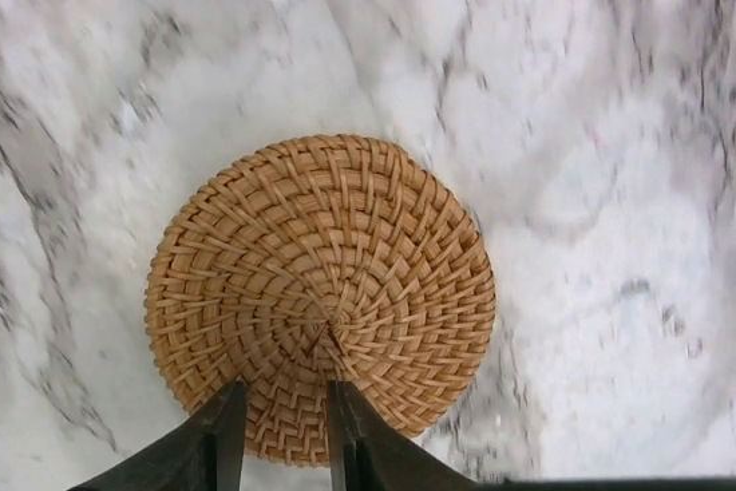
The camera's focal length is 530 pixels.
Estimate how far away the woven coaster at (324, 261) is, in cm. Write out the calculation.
Actual size ≈ 9.4 cm
Opposite edges: (154, 353), (482, 244)
Size in pixels = √((482 − 154)² + (353 − 244)²) = 346 px
Distance from the camera = focal length × actual size ÷ size in pixels = 530 × 9.4 ÷ 346 = 14.4 cm
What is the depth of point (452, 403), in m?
0.161
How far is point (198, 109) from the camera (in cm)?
12.7
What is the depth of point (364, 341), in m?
0.150
